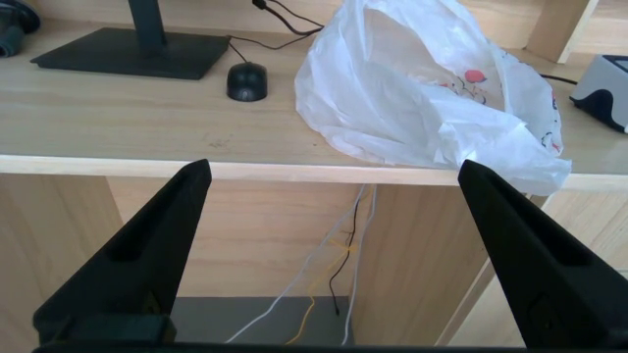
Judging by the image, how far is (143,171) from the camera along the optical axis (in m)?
0.290

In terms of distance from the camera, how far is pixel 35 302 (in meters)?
0.678

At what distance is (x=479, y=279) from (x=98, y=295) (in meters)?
0.492

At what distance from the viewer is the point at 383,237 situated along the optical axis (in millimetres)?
848

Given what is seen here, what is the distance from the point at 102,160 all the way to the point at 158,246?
249 millimetres

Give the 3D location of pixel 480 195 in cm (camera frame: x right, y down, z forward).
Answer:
(6.1, 0.5, 11.9)

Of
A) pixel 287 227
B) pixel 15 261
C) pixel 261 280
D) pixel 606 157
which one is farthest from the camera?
pixel 261 280

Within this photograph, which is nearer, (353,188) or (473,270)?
(473,270)

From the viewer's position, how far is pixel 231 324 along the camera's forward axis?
3.770 feet

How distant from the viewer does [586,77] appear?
459 millimetres

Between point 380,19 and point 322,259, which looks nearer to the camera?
point 380,19

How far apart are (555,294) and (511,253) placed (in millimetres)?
20

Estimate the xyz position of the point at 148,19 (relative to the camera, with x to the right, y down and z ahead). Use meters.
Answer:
(-0.261, -0.256, 0.498)

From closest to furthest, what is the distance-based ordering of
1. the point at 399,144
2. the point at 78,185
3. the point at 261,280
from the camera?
the point at 399,144 < the point at 78,185 < the point at 261,280

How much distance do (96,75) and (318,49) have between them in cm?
31.6

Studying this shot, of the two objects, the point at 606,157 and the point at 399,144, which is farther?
the point at 606,157

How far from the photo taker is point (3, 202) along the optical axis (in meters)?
0.584

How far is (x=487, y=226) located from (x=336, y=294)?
116.9cm

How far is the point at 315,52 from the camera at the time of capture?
0.343 m

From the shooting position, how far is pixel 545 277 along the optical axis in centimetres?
8.2

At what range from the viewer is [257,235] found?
41.24 inches

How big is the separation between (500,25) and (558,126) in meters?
0.508

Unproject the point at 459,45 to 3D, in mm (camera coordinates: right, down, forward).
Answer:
(199, -189, 440)
